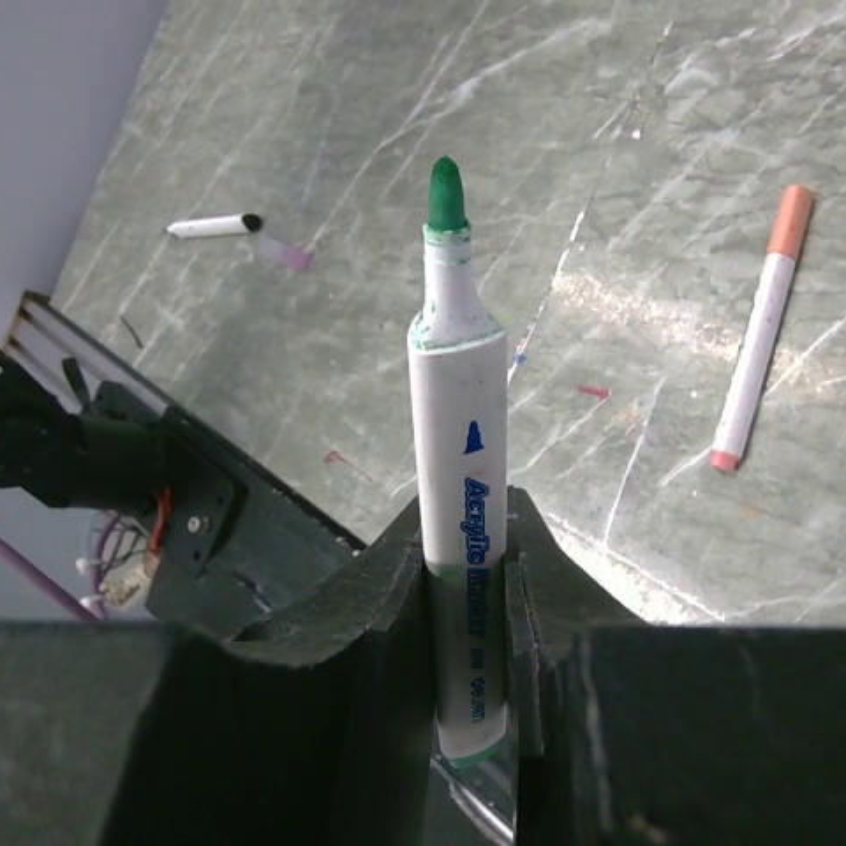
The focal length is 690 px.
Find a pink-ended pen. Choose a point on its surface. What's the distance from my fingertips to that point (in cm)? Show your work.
Where the fingertips would meet: pixel (473, 505), depth ≈ 14.9 cm
Pink-ended pen: pixel (788, 237), depth ≈ 28.5 cm
Forward = object depth - fingertip depth = 28.5 - 14.9 = 13.6 cm
Right of the fingertips ≈ 12.6 cm
Down from the fingertips ≈ -9.4 cm
Straight-line distance = √(forward² + right² + down²) = √(13.6² + 12.6² + (-9.4)²) = 20.8 cm
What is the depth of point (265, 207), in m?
0.489
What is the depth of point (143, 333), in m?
0.546
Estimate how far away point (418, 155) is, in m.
0.418
